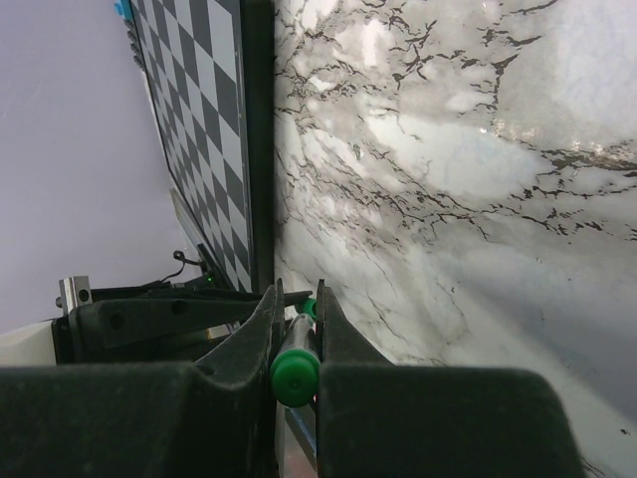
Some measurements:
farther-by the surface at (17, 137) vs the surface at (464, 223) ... 49.2 centimeters
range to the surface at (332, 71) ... 17.1 centimeters
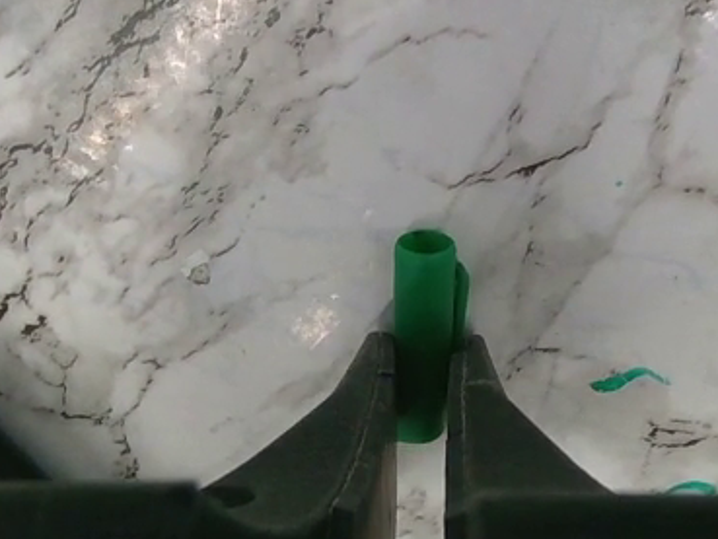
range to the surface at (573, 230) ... 13.6 centimeters
